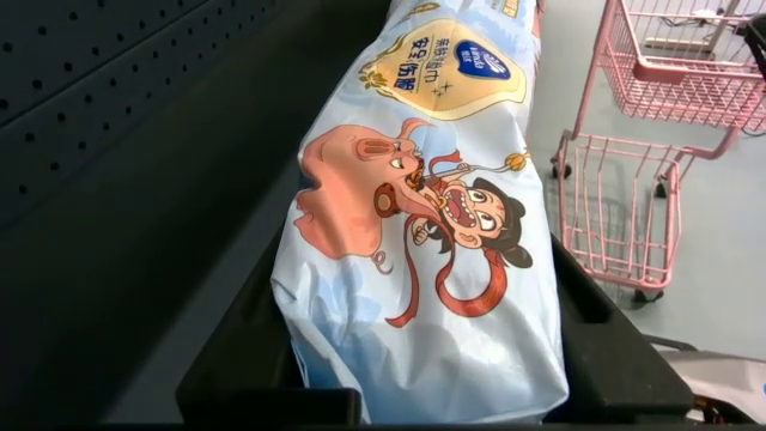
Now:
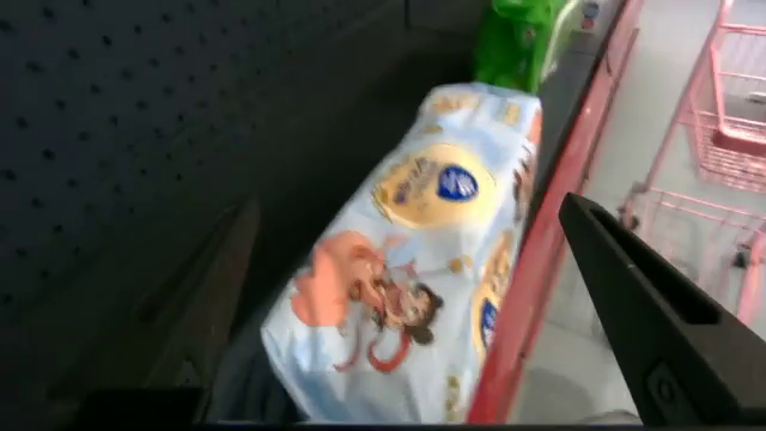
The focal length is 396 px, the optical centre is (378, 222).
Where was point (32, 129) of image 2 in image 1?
out of view
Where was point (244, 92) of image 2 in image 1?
[133, 49]
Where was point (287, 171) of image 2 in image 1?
[206, 141]
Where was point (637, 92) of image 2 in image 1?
[552, 47]
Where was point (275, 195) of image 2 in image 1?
[195, 169]
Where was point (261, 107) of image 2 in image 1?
[160, 67]
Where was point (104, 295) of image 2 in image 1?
out of view
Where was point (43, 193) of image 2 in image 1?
out of view
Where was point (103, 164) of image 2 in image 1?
out of view
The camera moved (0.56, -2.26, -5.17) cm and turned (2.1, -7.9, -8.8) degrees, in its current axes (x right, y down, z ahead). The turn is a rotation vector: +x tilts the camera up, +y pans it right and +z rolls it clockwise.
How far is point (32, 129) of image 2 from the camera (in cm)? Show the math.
Same point in image 1: out of view, so can't triangulate
Depth by eye: about 26.3 cm
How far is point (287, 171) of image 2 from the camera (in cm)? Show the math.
Same point in image 1: (206, 141)
Lens distortion: small
Corrected for the turn = (206, 141) rotated by (-2.1, 7.9, 8.8) degrees = (281, 139)
Parallax in y = 139 - 171 = -32 px
Pixels from centre = 139 - 222 = -83 px
Depth = (focal length * move down - pixels from centre * move ahead) / parallax = (396 * (-2.26) - (-83) * (-5.17)) / (-32) = (-894.96 - 429.11) / (-32) = -1324.07 / (-32) = 41.4 cm
